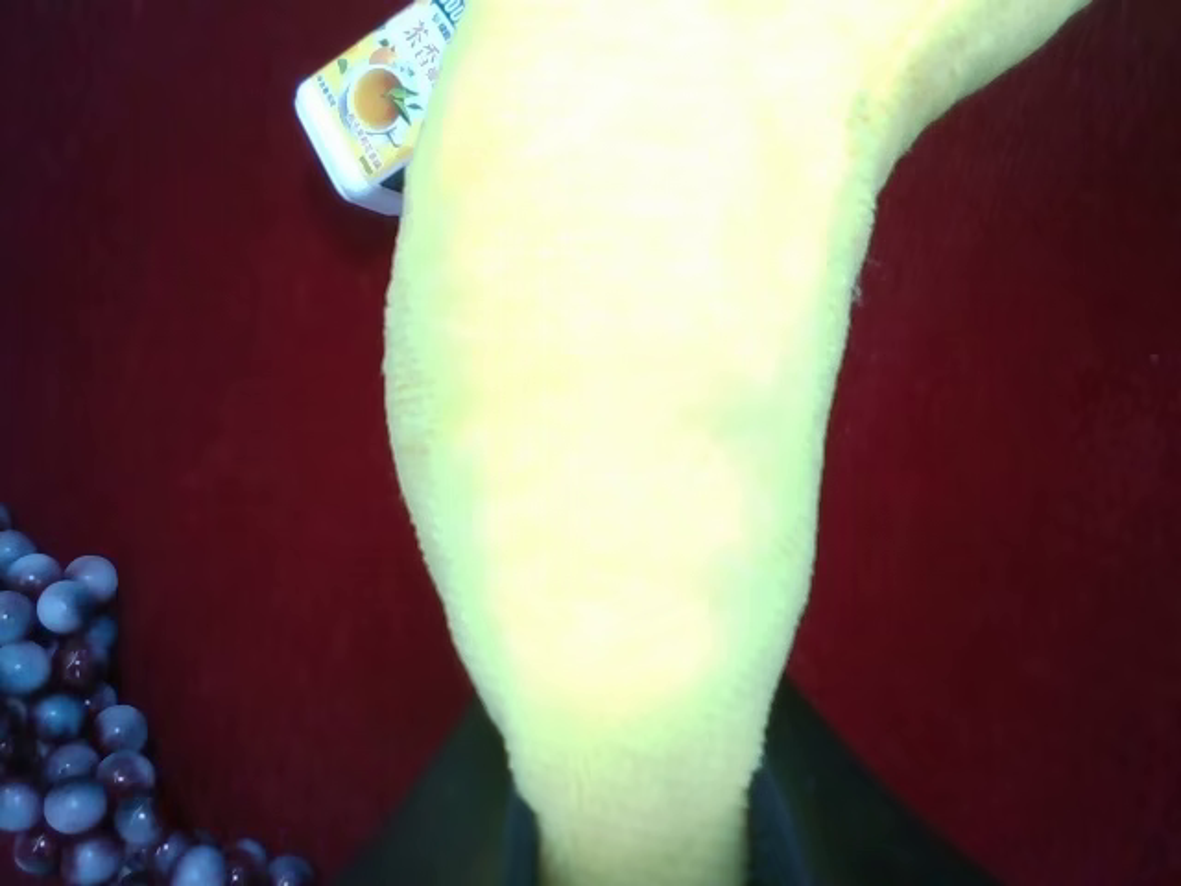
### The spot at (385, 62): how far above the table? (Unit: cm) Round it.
3

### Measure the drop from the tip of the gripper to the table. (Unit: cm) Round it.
23

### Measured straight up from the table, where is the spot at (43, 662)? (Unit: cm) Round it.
4

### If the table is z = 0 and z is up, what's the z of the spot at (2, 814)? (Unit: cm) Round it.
6

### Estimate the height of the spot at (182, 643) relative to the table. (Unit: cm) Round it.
0

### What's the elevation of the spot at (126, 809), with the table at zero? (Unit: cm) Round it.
5

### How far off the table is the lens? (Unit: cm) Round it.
35

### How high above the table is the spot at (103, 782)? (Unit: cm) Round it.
5

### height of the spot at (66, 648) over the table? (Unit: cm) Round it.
3

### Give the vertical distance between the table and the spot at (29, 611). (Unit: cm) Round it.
3

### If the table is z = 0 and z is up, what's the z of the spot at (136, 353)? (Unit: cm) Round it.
0

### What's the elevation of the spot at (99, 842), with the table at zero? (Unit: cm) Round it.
5

